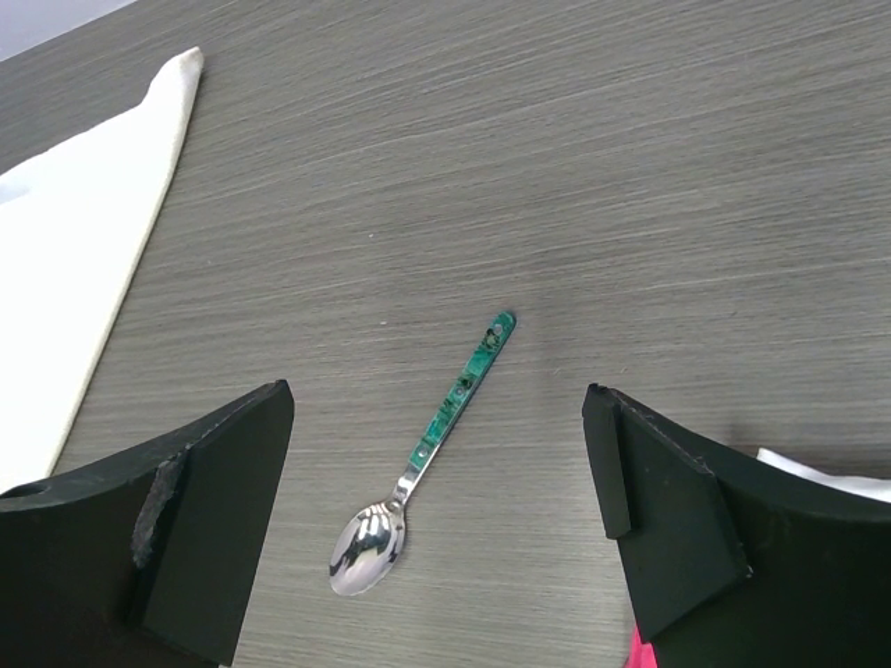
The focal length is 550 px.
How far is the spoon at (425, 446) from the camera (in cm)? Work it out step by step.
Actual span ≈ 20.8 cm
Edge pixels: (341, 595), (502, 312)
Apparent span = sqrt((502 - 341)^2 + (595 - 312)^2) = 326 px
Depth = focal length * actual span / apparent span = 550 * 20.8 / 326 = 35.1 cm
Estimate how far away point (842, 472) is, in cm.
27.3
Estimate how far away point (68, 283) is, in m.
0.51
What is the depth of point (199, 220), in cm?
45.4
